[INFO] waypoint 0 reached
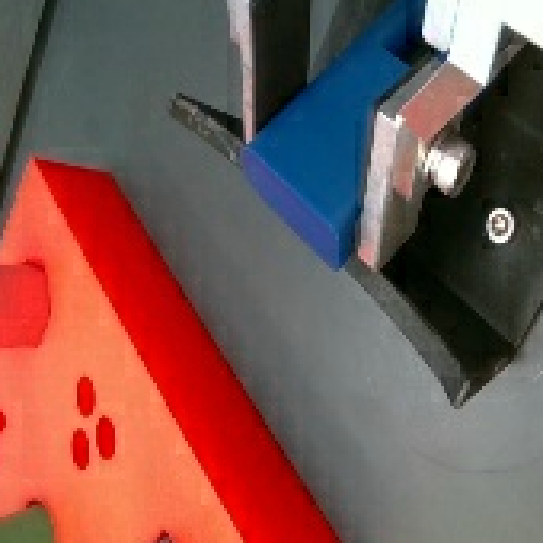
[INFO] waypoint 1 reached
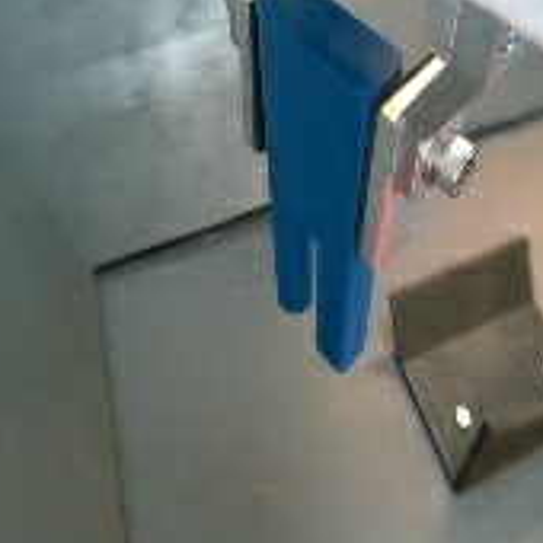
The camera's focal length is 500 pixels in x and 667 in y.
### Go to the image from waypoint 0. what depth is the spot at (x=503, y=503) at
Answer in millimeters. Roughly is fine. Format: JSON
{"answer_mm": 181}

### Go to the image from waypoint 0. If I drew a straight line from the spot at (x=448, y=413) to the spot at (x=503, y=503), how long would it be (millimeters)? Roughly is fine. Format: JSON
{"answer_mm": 31}

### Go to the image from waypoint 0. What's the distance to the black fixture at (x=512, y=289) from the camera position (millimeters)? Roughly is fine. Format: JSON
{"answer_mm": 173}

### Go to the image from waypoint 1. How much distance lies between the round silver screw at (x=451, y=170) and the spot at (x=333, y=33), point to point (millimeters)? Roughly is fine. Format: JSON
{"answer_mm": 36}

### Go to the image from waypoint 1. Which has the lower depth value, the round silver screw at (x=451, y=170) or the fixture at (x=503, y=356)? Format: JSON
{"answer": "round silver screw"}

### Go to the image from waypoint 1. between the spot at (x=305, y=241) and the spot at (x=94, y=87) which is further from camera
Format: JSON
{"answer": "spot at (x=94, y=87)"}

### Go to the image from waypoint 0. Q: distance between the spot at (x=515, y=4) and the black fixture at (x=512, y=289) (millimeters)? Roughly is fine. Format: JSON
{"answer_mm": 121}

